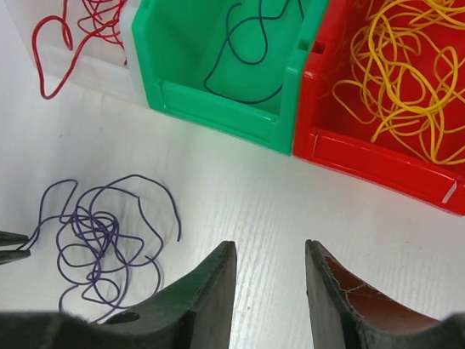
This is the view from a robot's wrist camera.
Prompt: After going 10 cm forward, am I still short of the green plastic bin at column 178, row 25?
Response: yes

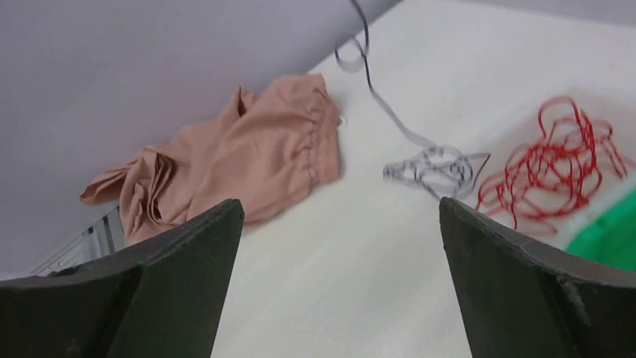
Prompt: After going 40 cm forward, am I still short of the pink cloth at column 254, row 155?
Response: no

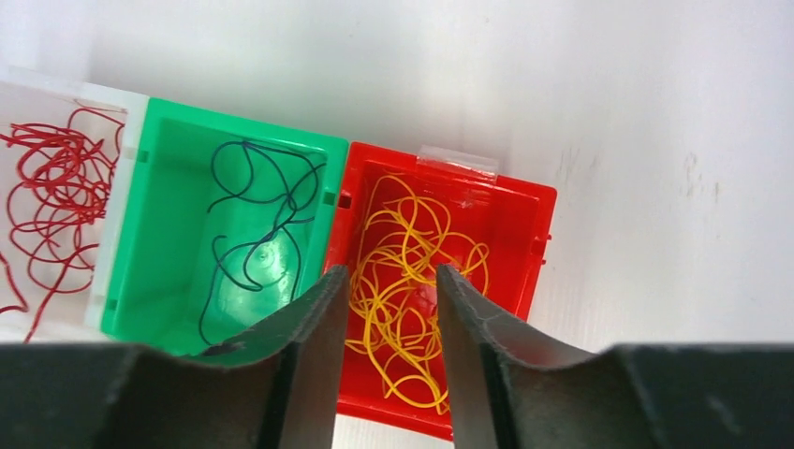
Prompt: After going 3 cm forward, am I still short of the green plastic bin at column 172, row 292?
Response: yes

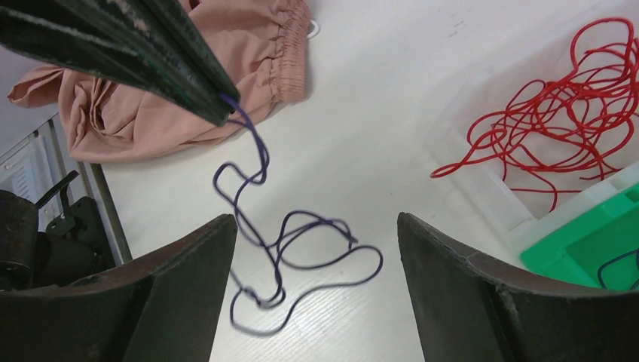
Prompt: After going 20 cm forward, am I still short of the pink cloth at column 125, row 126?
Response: yes

